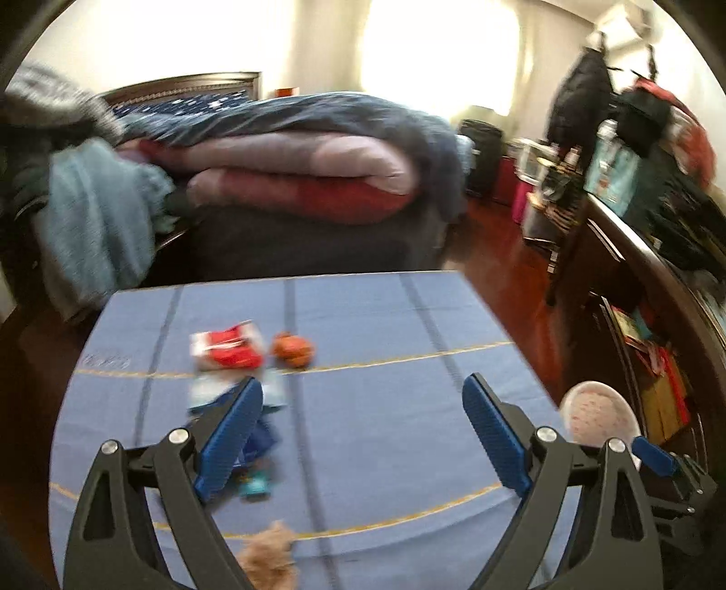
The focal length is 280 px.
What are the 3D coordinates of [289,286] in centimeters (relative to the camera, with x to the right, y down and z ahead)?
(-10.0, -2.1, 36.5)

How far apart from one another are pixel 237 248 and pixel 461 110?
2703 mm

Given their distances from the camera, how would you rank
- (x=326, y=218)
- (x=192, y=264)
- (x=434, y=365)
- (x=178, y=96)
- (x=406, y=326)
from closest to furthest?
(x=434, y=365), (x=406, y=326), (x=326, y=218), (x=192, y=264), (x=178, y=96)

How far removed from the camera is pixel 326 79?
2.384 meters

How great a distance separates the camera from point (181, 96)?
1336 millimetres

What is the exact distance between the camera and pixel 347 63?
2211 mm

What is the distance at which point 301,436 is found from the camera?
0.214 metres

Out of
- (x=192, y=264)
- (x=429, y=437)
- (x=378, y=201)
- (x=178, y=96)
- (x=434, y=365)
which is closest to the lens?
(x=429, y=437)

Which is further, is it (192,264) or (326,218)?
(192,264)

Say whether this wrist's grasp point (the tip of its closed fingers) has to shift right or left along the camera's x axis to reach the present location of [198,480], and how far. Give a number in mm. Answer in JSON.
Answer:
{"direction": "left", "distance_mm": 43}

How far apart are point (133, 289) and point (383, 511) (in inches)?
23.79

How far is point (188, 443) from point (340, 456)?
0.171 meters

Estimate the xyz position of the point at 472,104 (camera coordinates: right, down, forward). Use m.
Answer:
(1.077, -1.960, 2.107)

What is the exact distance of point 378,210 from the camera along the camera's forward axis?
0.444 m

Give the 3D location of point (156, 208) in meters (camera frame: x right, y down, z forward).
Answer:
(-0.483, -0.218, 0.489)

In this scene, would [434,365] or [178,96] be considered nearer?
[434,365]

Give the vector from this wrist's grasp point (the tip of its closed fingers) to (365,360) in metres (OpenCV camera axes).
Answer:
(0.002, 0.026, 0.156)

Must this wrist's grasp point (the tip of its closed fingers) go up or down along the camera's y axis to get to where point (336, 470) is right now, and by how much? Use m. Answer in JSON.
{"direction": "down", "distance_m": 0.101}

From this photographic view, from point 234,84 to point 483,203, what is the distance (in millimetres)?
2608

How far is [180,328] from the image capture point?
0.285 meters

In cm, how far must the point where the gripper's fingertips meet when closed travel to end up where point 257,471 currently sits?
13.7

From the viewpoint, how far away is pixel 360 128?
1.352ft

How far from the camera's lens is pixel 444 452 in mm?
213

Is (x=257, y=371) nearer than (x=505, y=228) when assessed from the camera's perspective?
Yes

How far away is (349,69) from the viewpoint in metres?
2.251

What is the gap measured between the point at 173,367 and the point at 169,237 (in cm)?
49.8

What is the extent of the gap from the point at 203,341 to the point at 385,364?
18.8 cm
